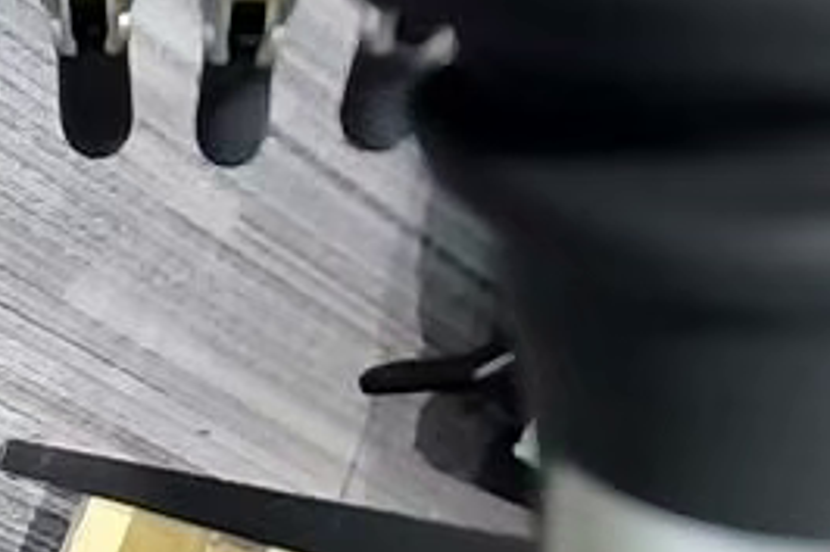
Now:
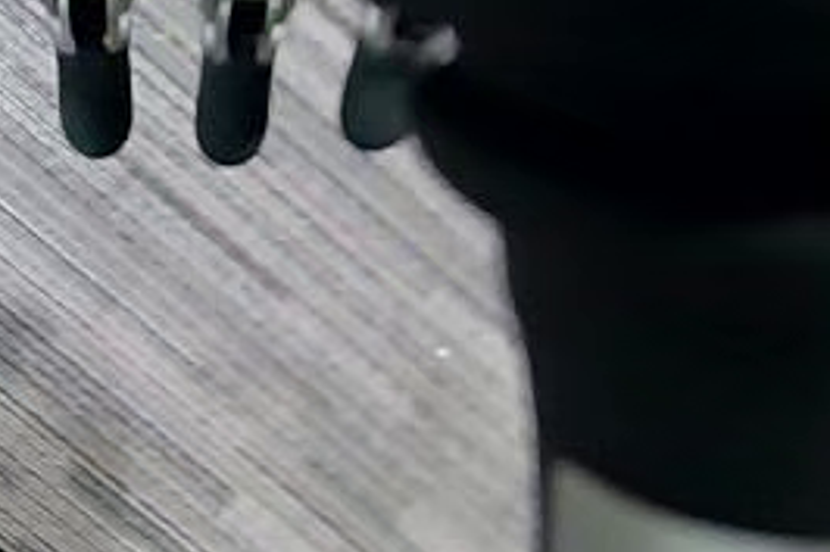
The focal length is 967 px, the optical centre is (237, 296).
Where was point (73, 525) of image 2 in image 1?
out of view
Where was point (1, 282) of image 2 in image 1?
out of view
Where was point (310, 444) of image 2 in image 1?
out of view
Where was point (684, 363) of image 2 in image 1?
on the gripper
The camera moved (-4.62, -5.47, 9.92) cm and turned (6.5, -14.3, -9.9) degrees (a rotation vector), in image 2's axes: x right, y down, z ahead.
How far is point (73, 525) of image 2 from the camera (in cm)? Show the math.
In image 1: out of view, so can't triangulate
Depth by eye ≈ 49.2 cm
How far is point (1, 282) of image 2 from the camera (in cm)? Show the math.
In image 1: out of view, so can't triangulate
Depth by eye ≈ 49.4 cm
